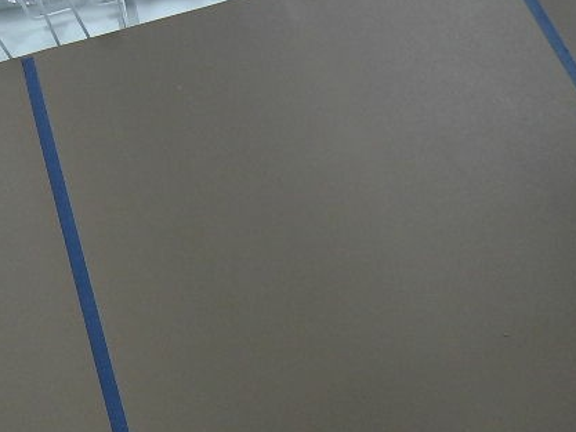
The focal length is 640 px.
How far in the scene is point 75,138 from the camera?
477mm

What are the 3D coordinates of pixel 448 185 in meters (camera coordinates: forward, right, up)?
(0.475, 0.116, 0.022)

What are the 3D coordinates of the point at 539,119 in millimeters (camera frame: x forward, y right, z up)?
(499, 190, 73)

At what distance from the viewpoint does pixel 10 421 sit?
1.304 feet

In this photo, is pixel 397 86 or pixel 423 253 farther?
pixel 397 86

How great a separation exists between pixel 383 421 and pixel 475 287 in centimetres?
11.3

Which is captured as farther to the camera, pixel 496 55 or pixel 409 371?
pixel 496 55

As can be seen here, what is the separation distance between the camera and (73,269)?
1.436ft

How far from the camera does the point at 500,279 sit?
1.471 ft

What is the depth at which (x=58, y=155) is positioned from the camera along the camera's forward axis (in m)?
0.471

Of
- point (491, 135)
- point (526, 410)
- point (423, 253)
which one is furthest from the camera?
point (491, 135)

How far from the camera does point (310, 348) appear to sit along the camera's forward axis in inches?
16.71

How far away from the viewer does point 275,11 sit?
52.8 centimetres

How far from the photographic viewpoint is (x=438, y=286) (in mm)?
445

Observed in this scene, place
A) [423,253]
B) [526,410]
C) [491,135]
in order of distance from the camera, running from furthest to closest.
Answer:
[491,135] → [423,253] → [526,410]

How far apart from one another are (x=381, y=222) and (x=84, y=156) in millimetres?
223

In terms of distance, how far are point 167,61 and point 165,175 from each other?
0.100 metres

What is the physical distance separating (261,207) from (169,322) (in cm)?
10.5

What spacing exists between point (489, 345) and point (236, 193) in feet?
0.664

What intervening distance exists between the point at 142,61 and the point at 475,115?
10.25 inches

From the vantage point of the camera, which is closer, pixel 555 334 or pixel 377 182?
pixel 555 334

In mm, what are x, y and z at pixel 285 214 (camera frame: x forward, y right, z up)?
(460, -2, 1)

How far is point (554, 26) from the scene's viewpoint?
532mm
